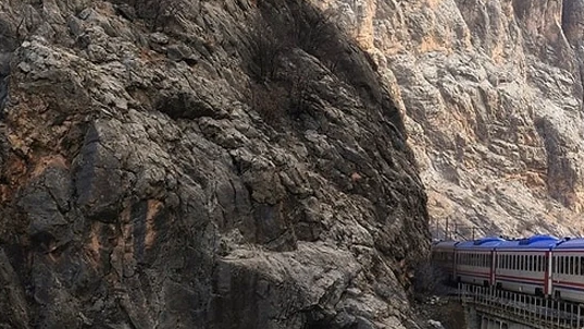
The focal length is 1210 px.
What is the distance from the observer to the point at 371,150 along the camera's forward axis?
7632 centimetres

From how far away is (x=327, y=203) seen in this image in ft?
225

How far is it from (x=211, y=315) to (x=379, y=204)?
17.3 metres

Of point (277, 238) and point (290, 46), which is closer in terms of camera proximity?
point (277, 238)

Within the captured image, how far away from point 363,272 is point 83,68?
61.9 ft

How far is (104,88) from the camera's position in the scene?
199 feet

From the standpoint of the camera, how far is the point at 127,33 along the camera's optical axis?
65.4m

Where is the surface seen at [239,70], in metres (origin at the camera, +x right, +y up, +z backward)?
(-3.05, 5.50, -70.84)

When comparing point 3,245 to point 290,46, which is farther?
point 290,46

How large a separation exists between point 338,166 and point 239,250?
41.8ft

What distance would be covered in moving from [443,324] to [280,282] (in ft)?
42.2

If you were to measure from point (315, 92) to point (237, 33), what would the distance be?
625 cm

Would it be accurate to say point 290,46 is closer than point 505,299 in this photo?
No

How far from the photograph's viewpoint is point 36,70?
194 ft

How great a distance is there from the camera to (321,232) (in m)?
66.3

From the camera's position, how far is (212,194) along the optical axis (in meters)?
62.4

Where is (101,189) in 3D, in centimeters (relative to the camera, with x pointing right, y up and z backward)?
(-923, -119, -5882)

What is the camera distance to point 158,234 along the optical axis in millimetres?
60360

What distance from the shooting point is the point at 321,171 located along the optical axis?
71481 mm

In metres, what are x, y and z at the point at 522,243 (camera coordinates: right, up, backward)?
(12.49, -4.27, -65.31)

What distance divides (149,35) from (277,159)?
9775 millimetres
